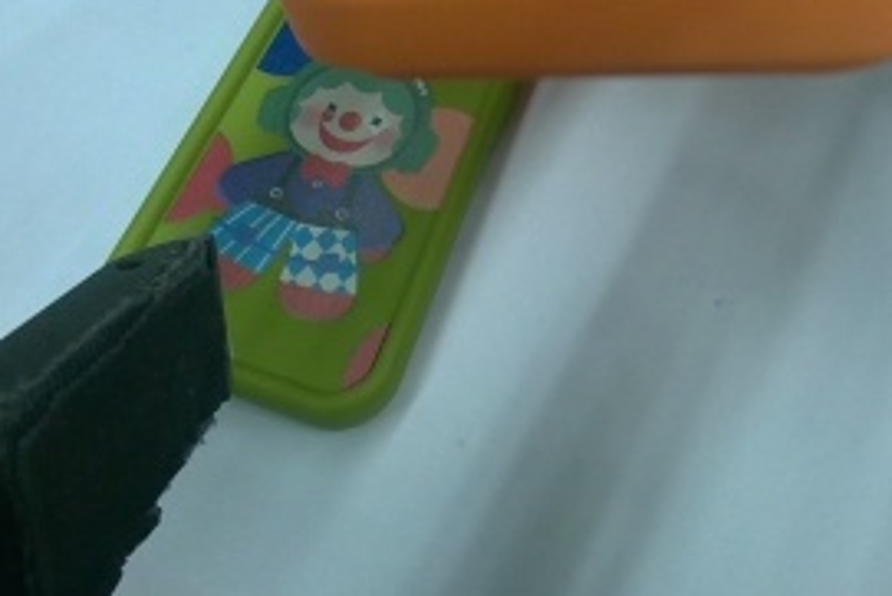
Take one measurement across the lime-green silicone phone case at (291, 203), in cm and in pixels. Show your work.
True size: about 7.5 cm
Edge pixels: (176, 156), (444, 266)
Size in pixels = sqrt((444 - 176)^2 + (266 - 156)^2) = 290 px
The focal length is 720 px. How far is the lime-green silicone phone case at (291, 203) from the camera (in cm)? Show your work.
Depth = focal length * true size / size in pixels = 720 * 7.5 / 290 = 18.6 cm
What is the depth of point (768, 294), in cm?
18.4
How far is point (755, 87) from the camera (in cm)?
21.1
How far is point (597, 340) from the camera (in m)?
0.18
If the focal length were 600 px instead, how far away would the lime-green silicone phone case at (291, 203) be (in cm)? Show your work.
Depth = focal length * true size / size in pixels = 600 * 7.5 / 290 = 15.5 cm
